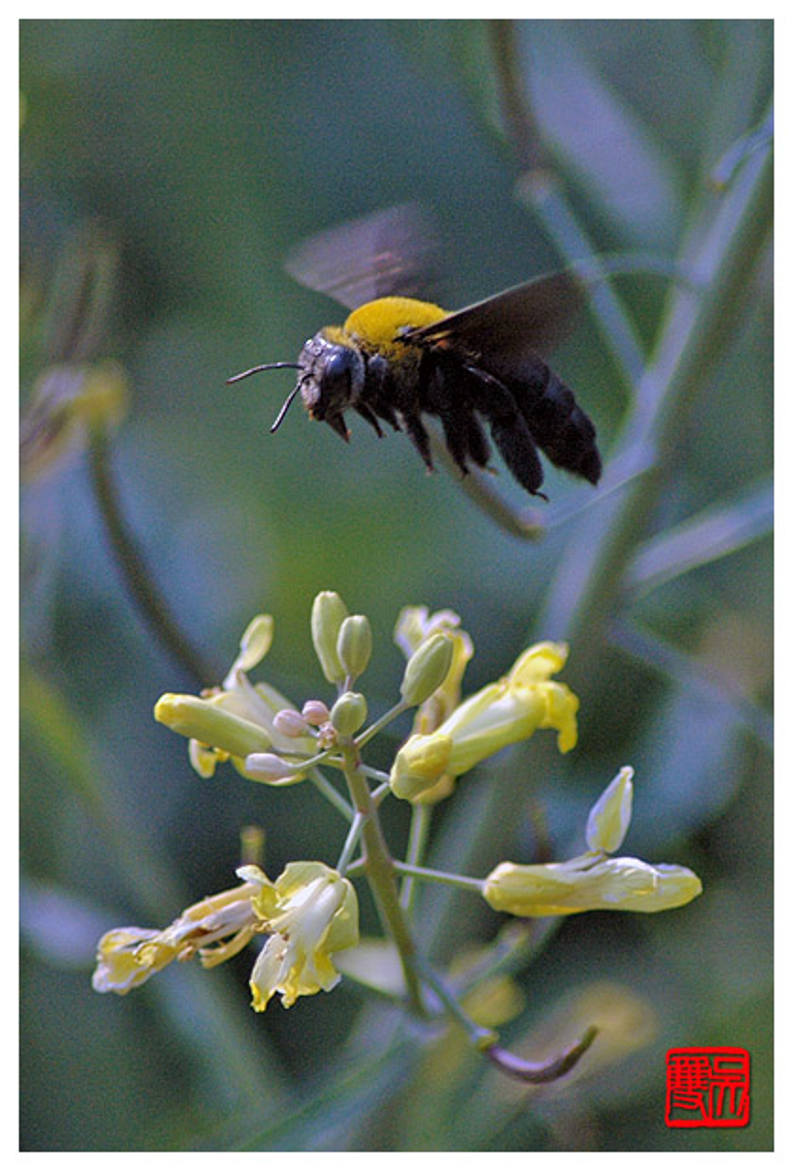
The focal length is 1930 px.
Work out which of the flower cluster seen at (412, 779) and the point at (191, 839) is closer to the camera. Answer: The flower cluster seen at (412, 779)
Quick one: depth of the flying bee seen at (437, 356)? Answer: About 0.131 metres
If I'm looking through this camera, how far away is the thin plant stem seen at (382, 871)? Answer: About 0.127 metres
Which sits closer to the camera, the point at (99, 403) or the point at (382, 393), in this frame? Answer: The point at (382, 393)
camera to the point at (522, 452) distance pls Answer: About 0.137 metres
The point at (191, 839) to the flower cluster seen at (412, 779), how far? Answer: About 0.073 metres
